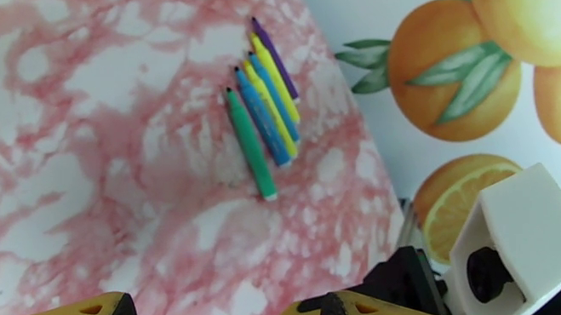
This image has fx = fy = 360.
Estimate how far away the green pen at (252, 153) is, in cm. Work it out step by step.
Physical size: about 12.2 cm
Opposite edges: (227, 87), (271, 199)
Size in pixels = sqrt((271 - 227)^2 + (199 - 87)^2) = 120 px
Distance = focal length * physical size / size in pixels = 360 * 12.2 / 120 = 36.6 cm
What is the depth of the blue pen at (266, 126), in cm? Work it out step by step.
Physical size: about 11.9 cm
Opposite edges: (235, 66), (285, 163)
Size in pixels = sqrt((285 - 235)^2 + (163 - 66)^2) = 109 px
Distance = focal length * physical size / size in pixels = 360 * 11.9 / 109 = 39.3 cm
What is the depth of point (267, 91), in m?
0.403
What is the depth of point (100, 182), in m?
0.253
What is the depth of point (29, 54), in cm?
23.7
